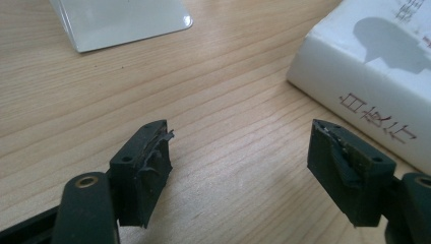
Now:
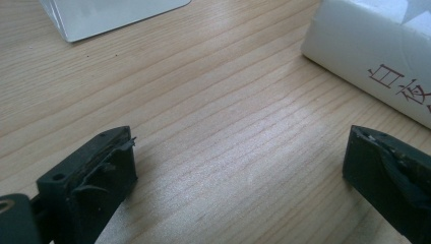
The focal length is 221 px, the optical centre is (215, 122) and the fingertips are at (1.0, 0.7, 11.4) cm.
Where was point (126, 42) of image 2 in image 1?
[132, 56]
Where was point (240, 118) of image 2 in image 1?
[233, 131]
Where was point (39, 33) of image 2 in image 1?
[48, 41]
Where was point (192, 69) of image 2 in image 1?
[192, 85]
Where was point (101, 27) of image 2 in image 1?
[109, 41]
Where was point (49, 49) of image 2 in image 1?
[58, 56]
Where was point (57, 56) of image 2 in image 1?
[66, 64]
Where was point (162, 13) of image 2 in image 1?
[165, 34]
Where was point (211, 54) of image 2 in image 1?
[209, 73]
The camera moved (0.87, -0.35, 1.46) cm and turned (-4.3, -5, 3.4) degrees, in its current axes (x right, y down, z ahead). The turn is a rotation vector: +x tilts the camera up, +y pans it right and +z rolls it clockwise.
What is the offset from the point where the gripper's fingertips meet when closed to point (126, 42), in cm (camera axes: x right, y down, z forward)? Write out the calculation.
Match in image 1: (132, 56)
Lens distortion: small
Corrected for the turn = (132, 56) rotated by (4.3, 5, -3.4) degrees = (147, 44)
Parallax in x = 147 - 126 = 21 px
Pixels from centre = 147 - 215 = -68 px
Depth = (focal length · move right - pixels from centre · move ahead) / parallax = (221 · 0.87 - (-68) · 1.46) / 21 = (192.27 - (-99.28)) / 21 = 291.55 / 21 = 13.9 cm
Right of the camera = (x - centre x) · depth / focal length = (126 - 215) · 13.9 / 221 = -5.6 cm
Down from the camera = (y - centre y) · depth / focal length = (42 - 122) · 13.9 / 221 = -5.0 cm
Offset = (right, down, depth) - fingertips = (-5.6, -5.0, 13.9) - (1.0, 0.7, 11.4) = (-6.6, -5.7, 2.5) cm
Between the fingers? no
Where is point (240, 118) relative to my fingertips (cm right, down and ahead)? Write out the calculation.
Match in image 1: (233, 131)
Lens distortion: small
Corrected for the turn = (233, 131) rotated by (4.3, 5, -3.4) degrees = (253, 113)
Parallax in x = 253 - 240 = 13 px
Pixels from centre = 253 - 215 = 38 px
Depth = (focal length · move right - pixels from centre · move ahead) / parallax = (221 · 0.87 - 38 · 1.46) / 13 = (192.27 - 55.48) / 13 = 136.79 / 13 = 10.5 cm
Right of the camera = (x - centre x) · depth / focal length = (240 - 215) · 10.5 / 221 = 1.2 cm
Down from the camera = (y - centre y) · depth / focal length = (118 - 122) · 10.5 / 221 = -0.2 cm
Offset = (right, down, depth) - fingertips = (1.2, -0.2, 10.5) - (1.0, 0.7, 11.4) = (0.2, -0.9, -0.9) cm
Between the fingers? maybe
